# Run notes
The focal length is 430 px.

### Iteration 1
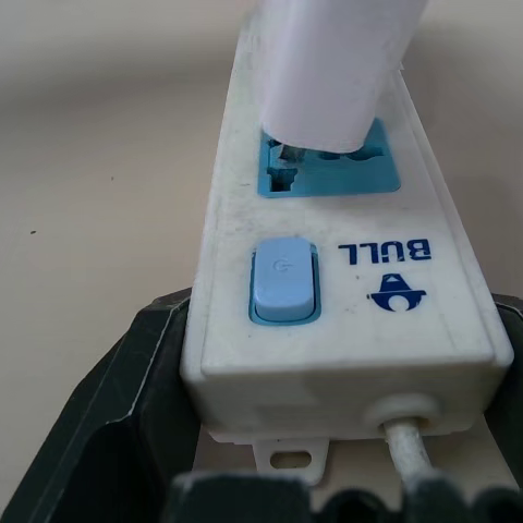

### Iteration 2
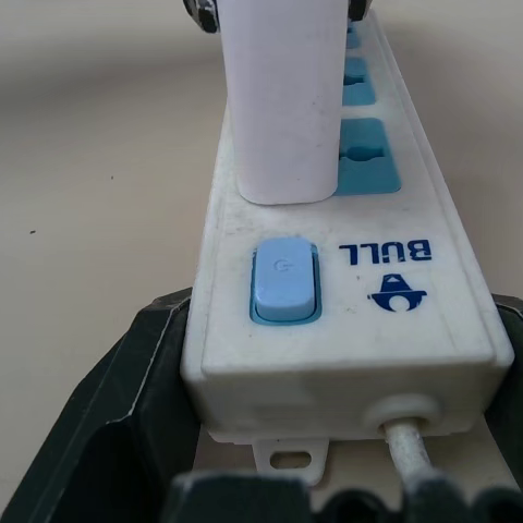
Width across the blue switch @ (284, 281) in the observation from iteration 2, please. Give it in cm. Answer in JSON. {"result_cm": 1.2}
